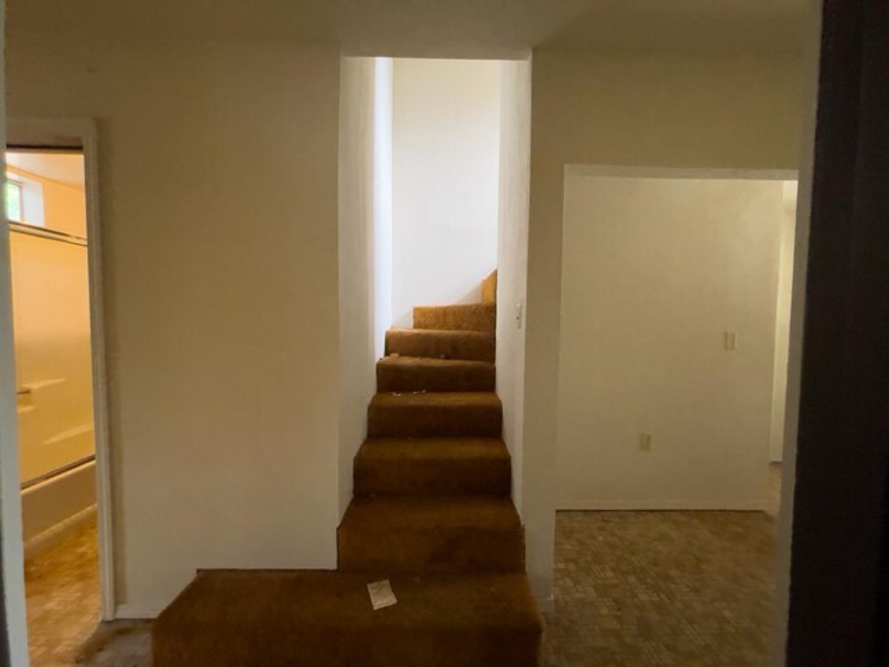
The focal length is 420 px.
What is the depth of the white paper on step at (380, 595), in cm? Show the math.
Edge pixels: (377, 580), (386, 608)
Actual size ≈ 10.7 cm
Size in the image = √((386 − 377)² + (608 − 580)²) = 29 px
Distance from the camera = focal length × actual size ÷ size in the image = 420 × 10.7 ÷ 29 = 155.0 cm
